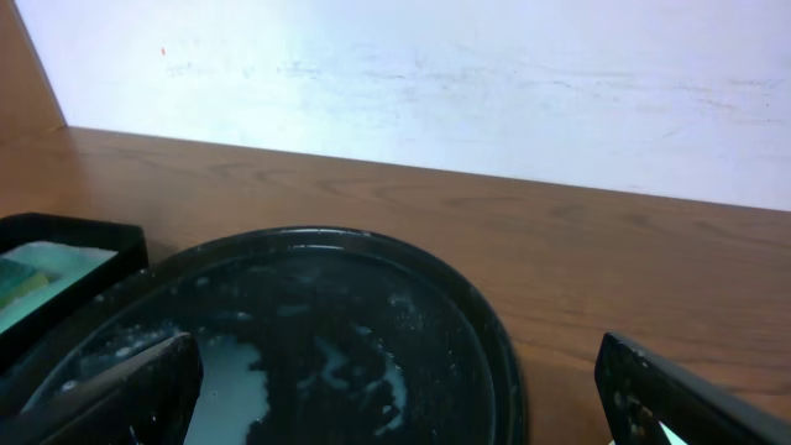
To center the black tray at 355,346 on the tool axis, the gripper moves 3.0 cm to the left and 15.0 cm down.
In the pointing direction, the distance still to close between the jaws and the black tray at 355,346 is 17.4 cm.
